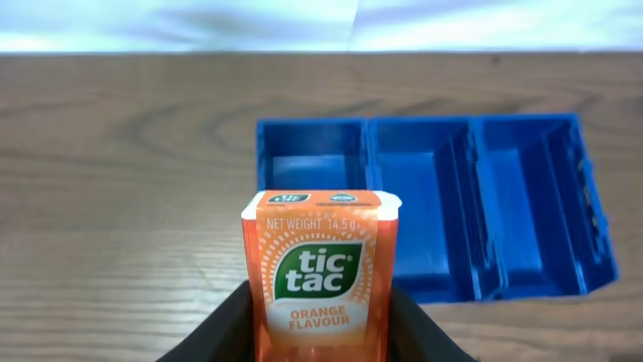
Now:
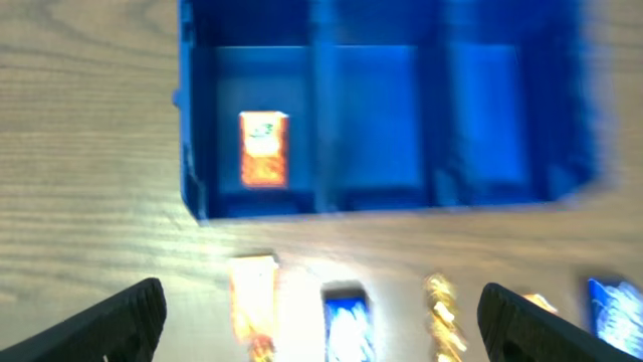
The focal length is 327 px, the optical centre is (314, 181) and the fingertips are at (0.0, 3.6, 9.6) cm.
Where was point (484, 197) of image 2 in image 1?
[514, 289]
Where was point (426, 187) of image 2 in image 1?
[456, 279]
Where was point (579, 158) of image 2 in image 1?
[596, 259]
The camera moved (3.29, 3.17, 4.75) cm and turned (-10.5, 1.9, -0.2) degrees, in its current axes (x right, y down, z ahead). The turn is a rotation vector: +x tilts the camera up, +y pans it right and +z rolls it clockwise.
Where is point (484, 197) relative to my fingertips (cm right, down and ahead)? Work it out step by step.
In image 1: (514, 289)
Lens distortion: small
Without the rotation = (514, 289) rotated by (10.5, -1.9, 0.2) degrees = (491, 225)
Disparity in y = 225 - 197 = 28 px
Pixels from centre = 225 - 181 = 44 px
Depth = (focal length * move down - pixels from centre * move ahead) / disparity = (327 * 3.17 - 44 * 4.75) / 28 = (1036.59 - 209) / 28 = 827.59 / 28 = 29.6 cm
Right of the camera ~ 15.5 cm
Down from the camera ~ 1.4 cm
From the fingertips = (right, down, depth) - fingertips = (15.5, 1.4, 29.6) - (0.0, 3.6, 9.6) = (15.5, -2.2, 20.0) cm
Would the fingertips close on that exact spot? no
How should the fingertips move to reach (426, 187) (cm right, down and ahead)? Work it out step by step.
In image 1: (456, 279)
Lens distortion: small
Without the rotation = (456, 279) rotated by (10.5, -1.9, 0.2) degrees = (438, 216)
Disparity in y = 216 - 187 = 29 px
Pixels from centre = 216 - 181 = 35 px
Depth = (focal length * move down - pixels from centre * move ahead) / disparity = (327 * 3.17 - 35 * 4.75) / 29 = (1036.59 - 166.25) / 29 = 870.34 / 29 = 30.0 cm
Right of the camera = (x - centre x) * depth / focal length = (426 - 314) * 30.0 / 327 = 10.3 cm
Down from the camera = (y - centre y) * depth / focal length = (187 - 181) * 30.0 / 327 = 0.6 cm
From the fingertips = (right, down, depth) - fingertips = (10.3, 0.6, 30.0) - (0.0, 3.6, 9.6) = (10.3, -3.0, 20.4) cm
Would the fingertips close on that exact spot? no
